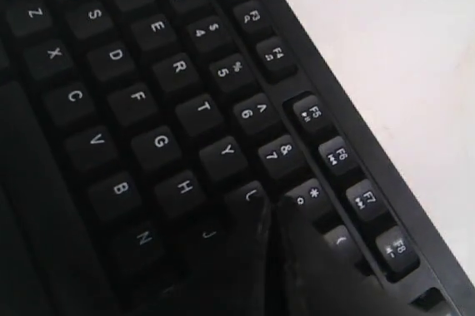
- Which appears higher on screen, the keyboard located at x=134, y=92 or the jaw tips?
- The keyboard located at x=134, y=92
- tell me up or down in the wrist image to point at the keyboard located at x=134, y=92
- Up
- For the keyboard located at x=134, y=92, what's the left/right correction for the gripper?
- 0.049 m to the left
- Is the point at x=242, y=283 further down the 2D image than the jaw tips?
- Yes
